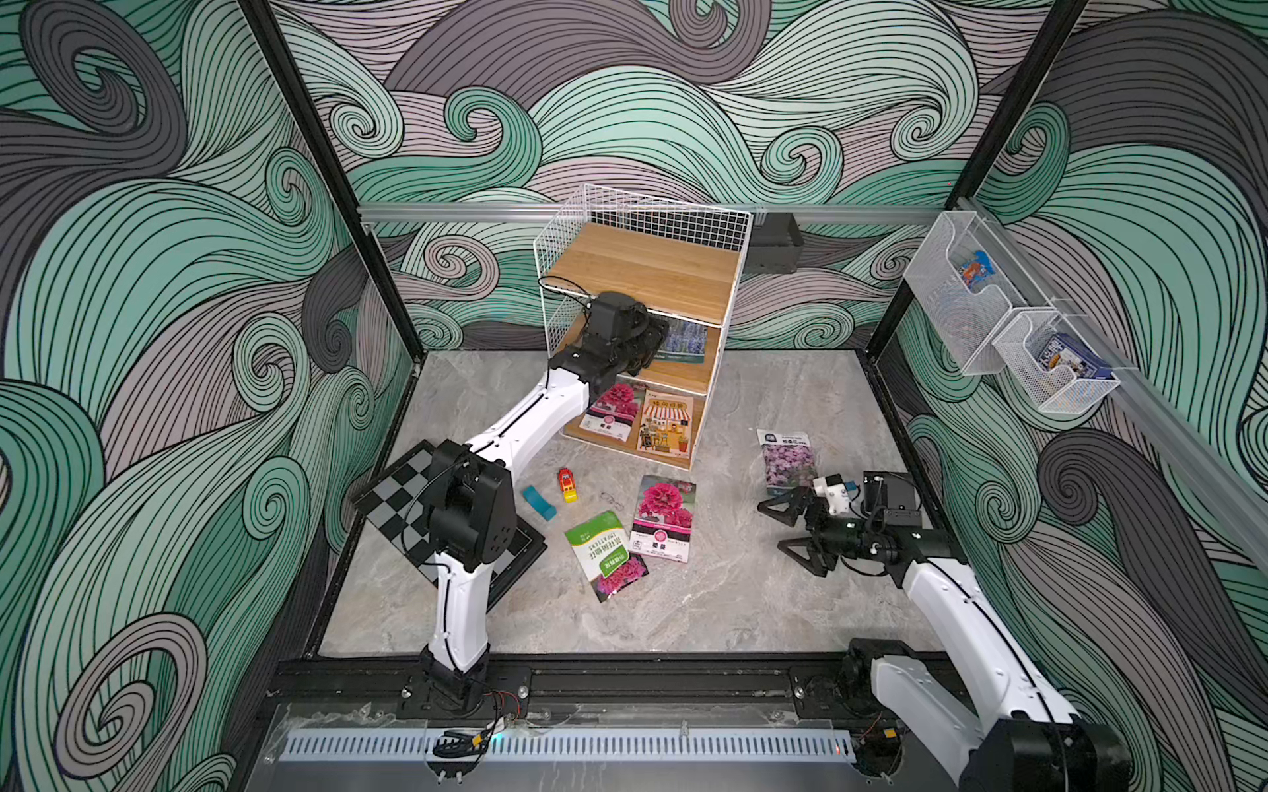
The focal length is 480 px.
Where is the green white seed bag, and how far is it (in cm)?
(601, 544), 90.5 cm
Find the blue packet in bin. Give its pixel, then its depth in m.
(1056, 350), 0.688 m
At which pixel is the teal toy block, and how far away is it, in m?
(529, 492), 0.968 m
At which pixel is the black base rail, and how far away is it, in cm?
(312, 688), 76.0 cm
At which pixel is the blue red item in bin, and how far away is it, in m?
(978, 268), 0.846 m
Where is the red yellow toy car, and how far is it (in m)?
(566, 477), 0.977 m
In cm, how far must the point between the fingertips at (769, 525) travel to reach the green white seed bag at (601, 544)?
31.1
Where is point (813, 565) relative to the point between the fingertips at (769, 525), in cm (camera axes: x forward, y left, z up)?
-5.8, -5.1, -4.5
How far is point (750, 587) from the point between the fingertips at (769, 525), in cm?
14.0
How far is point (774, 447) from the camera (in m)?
1.046
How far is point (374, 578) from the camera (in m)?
0.870
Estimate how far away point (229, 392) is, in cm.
68.5
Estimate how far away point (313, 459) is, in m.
0.869
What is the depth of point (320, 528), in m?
0.887
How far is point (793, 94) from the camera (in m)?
0.831
